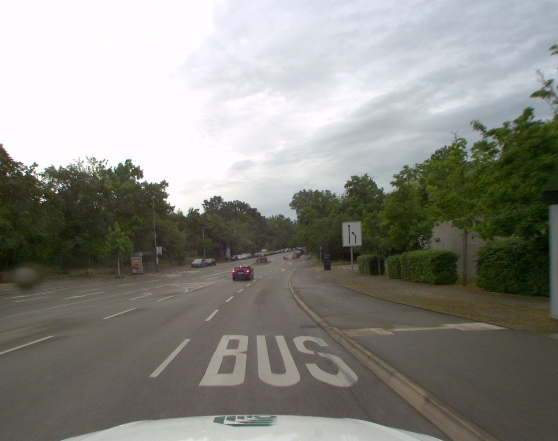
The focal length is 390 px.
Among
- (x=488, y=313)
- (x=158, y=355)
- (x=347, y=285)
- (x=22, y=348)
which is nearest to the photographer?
(x=158, y=355)

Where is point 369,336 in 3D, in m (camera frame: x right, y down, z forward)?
(1.73, 2.26, 7.57)

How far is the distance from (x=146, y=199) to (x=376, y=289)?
4441cm

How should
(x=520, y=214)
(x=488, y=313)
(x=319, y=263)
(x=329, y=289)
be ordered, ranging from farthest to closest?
1. (x=319, y=263)
2. (x=329, y=289)
3. (x=520, y=214)
4. (x=488, y=313)

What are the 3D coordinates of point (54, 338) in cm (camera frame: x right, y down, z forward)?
(-513, 264, 807)

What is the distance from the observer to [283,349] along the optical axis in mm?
7250

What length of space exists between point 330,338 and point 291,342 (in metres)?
1.01

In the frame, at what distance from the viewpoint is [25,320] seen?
11.0 metres

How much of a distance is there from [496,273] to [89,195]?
44428mm

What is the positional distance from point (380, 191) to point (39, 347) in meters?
67.2

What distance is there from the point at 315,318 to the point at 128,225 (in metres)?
46.8

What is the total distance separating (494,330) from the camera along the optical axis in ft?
25.7

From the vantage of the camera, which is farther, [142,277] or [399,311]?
[142,277]

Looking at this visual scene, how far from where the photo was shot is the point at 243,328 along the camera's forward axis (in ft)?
32.4

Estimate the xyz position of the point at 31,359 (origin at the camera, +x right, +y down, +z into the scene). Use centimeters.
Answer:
(-431, 235, 606)

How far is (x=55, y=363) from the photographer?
5795mm

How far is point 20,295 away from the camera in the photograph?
20799mm

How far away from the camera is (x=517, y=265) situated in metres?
13.8

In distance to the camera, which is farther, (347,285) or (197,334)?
(347,285)

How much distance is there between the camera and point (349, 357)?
6.67 m

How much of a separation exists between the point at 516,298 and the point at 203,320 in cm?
1000

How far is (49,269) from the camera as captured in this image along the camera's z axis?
4218cm

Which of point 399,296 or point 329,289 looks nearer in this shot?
point 399,296
